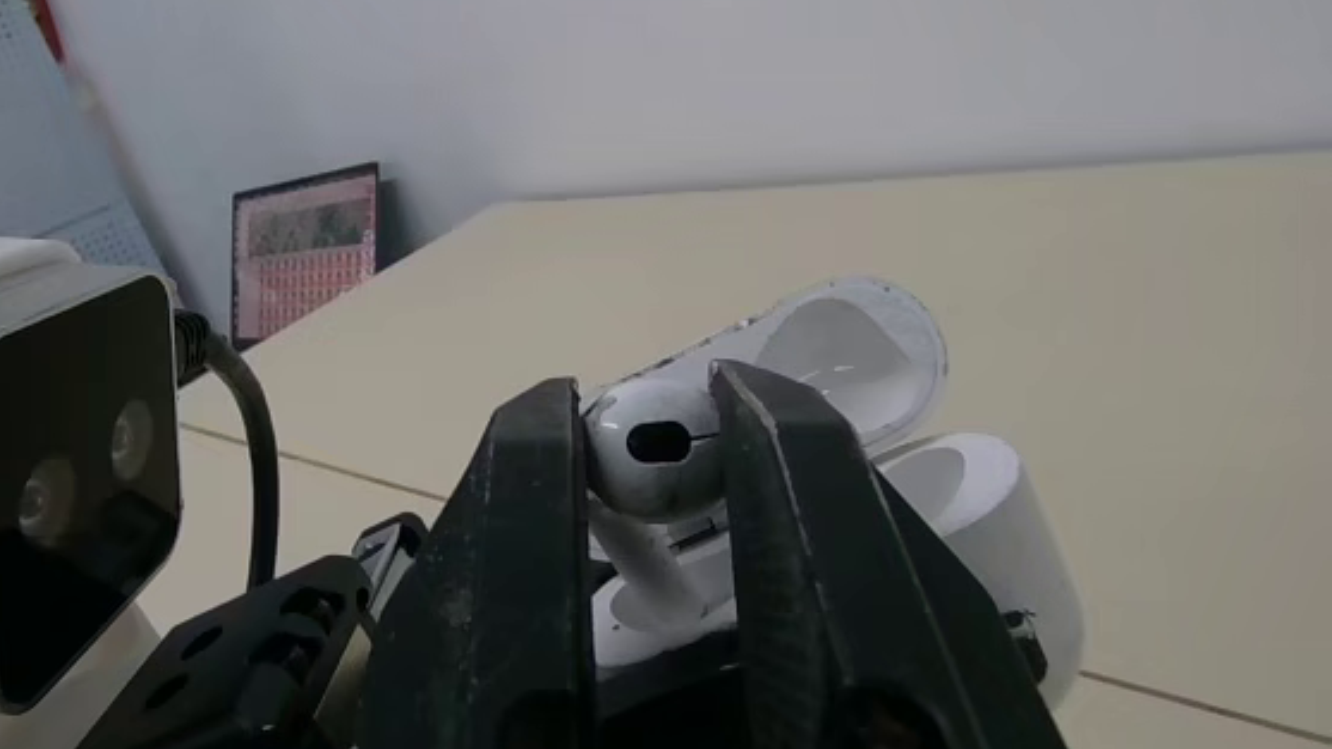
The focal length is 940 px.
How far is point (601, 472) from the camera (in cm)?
9.4
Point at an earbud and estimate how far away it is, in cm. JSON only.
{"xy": [654, 455], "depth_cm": 9.4}
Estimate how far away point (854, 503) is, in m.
0.07
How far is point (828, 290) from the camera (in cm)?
11.1
